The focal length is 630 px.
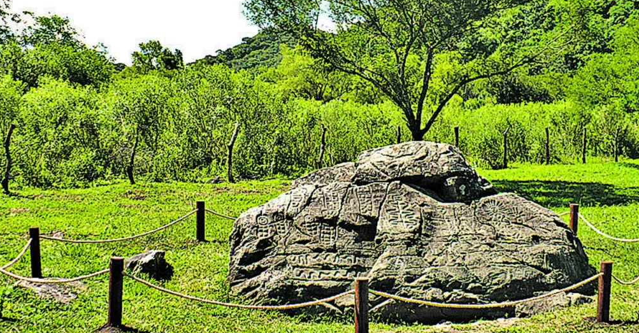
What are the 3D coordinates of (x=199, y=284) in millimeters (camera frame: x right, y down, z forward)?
(-1682, 1657, 8845)

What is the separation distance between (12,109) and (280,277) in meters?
15.4

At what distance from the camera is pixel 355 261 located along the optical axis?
792 cm

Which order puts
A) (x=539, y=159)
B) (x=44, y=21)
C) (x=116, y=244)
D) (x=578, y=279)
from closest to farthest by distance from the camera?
(x=578, y=279)
(x=116, y=244)
(x=539, y=159)
(x=44, y=21)

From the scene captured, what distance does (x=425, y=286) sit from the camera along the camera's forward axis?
24.4 feet

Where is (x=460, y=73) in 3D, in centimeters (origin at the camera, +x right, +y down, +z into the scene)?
(447, -294, 1975)

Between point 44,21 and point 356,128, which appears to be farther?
point 44,21

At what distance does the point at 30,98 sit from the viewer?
21.9 metres

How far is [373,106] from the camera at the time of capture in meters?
29.5

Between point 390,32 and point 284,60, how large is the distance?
27.7 meters

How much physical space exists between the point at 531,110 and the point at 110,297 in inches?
1203

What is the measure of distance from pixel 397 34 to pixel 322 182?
1134 cm

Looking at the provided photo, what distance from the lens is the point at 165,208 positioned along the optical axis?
613 inches

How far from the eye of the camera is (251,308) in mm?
7211

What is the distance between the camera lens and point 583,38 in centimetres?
1887

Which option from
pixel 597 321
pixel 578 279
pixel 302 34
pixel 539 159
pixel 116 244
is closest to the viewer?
pixel 597 321

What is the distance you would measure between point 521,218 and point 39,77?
28948 mm

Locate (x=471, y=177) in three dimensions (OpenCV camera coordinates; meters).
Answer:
(2.18, 0.16, 8.91)

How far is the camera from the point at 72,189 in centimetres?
1916

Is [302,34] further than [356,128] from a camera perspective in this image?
No

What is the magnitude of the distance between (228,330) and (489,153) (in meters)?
25.1

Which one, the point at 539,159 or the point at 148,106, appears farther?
the point at 539,159

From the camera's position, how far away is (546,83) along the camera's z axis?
1727 inches
